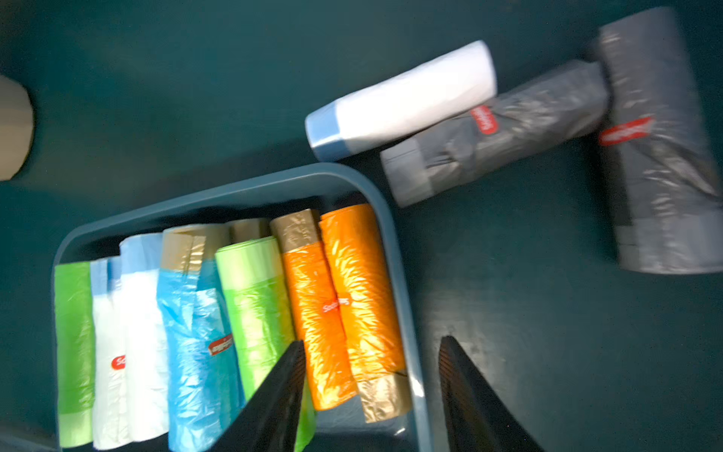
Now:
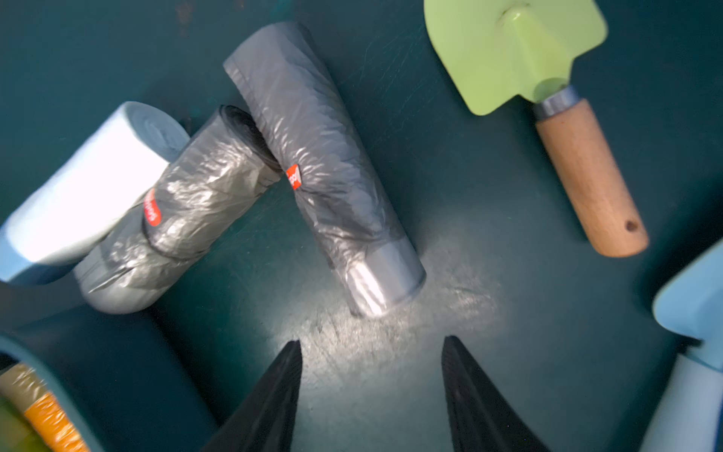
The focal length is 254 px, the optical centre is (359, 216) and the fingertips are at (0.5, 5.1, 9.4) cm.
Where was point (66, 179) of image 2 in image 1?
[406, 82]
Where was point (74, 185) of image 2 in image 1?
[413, 88]
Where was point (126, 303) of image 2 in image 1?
[414, 192]
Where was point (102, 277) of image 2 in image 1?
[413, 162]
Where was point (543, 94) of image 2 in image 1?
out of view
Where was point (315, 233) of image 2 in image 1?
[643, 181]
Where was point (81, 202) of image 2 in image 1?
[410, 103]
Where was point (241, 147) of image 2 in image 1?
[602, 91]
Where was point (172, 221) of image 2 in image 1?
[503, 134]
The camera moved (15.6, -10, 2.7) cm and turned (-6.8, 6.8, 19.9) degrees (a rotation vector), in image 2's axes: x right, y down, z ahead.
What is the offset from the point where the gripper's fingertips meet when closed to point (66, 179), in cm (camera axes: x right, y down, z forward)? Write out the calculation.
Match in image 1: (406, 82)
Lens distortion: small
Without the rotation = (406, 82) rotated by (6.8, -6.8, -19.9) degrees = (321, 38)
Disparity in x = 321 - 66 = 255 px
Pixels from centre = 321 - 359 = -38 px
Depth = (focal length * move right - pixels from centre * move ahead) / disparity = (254 * 15.6 - (-38) * 2.7) / 255 = (3962.4 - (-102.6)) / 255 = 4065 / 255 = 15.9 cm
Right of the camera: about -18.5 cm
Down from the camera: about -2.2 cm
Offset = (right, down, depth) - fingertips = (-18.5, -2.2, 15.9) - (0.5, 5.1, 9.4) = (-19.0, -7.3, 6.5) cm
Between the fingers? no
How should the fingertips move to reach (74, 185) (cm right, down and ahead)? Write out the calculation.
Match in image 1: (413, 88)
Lens distortion: small
Without the rotation = (413, 88) rotated by (6.8, -6.8, -19.9) degrees = (331, 43)
Disparity in x = 331 - 74 = 257 px
Pixels from centre = 331 - 359 = -28 px
Depth = (focal length * move right - pixels from centre * move ahead) / disparity = (254 * 15.6 - (-28) * 2.7) / 257 = (3962.4 - (-75.6)) / 257 = 4038 / 257 = 15.7 cm
Right of the camera: about -17.8 cm
Down from the camera: about -1.8 cm
Offset = (right, down, depth) - fingertips = (-17.8, -1.8, 15.7) - (0.5, 5.1, 9.4) = (-18.3, -6.9, 6.3) cm
Between the fingers? no
